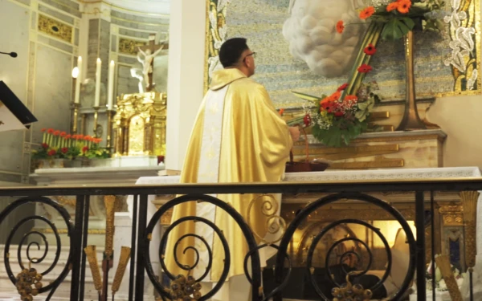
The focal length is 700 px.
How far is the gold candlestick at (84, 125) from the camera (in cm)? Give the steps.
Edge pixels: (84, 113), (83, 134)
Actual size ≈ 32.0 cm
Size in the image = √((84 − 83)² + (134 − 113)²) = 21 px
Depth = focal length × actual size / size in the image = 700 × 32.0 / 21 = 1066.7 cm
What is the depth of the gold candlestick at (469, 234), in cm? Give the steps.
Edge pixels: (469, 190), (469, 268)
Actual size ≈ 31.9 cm
Size in the image = 268 − 190 = 78 px
Depth = focal length × actual size / size in the image = 700 × 31.9 / 78 = 286.3 cm
